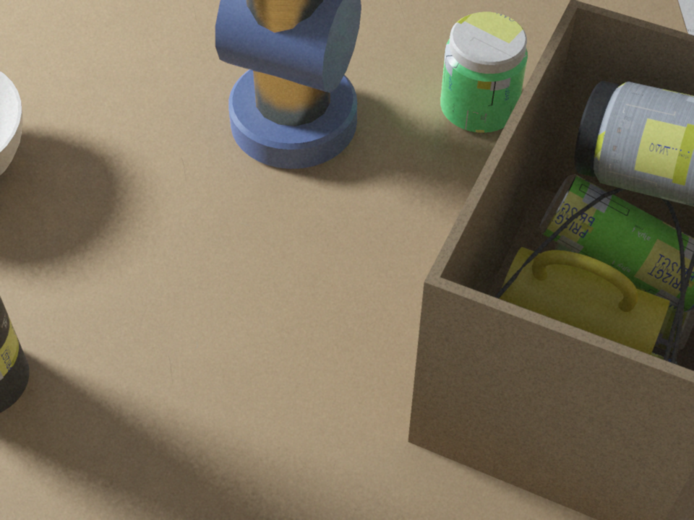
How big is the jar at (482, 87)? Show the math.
Actual span ~ 11.1 cm
Edges: (478, 131), (490, 12)
Span in the image = sqrt((490 - 478)**2 + (131 - 12)**2) = 120 px
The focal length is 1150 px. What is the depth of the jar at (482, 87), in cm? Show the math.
Depth = focal length * actual span / span in the image = 1150 * 11.1 / 120 = 106.4 cm
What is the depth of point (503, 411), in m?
0.82
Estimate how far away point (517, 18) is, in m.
1.21
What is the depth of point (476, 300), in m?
0.73
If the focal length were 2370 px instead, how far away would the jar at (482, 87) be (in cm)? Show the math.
Depth = focal length * actual span / span in the image = 2370 * 11.1 / 120 = 219.2 cm
